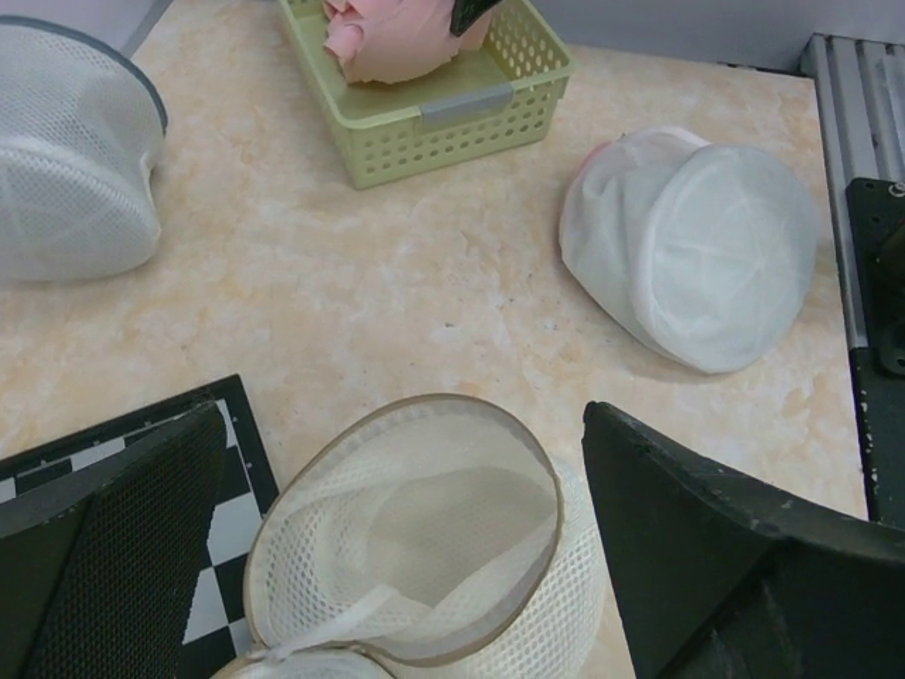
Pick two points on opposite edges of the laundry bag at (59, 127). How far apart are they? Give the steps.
Actual size ≈ 18.6 cm
Opposite edges: (7, 276), (91, 39)
Size in pixels = sqrt((91 - 7)^2 + (276 - 39)^2) = 251 px
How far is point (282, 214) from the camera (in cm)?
53.8
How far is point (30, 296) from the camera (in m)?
0.498
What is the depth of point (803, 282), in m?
0.452
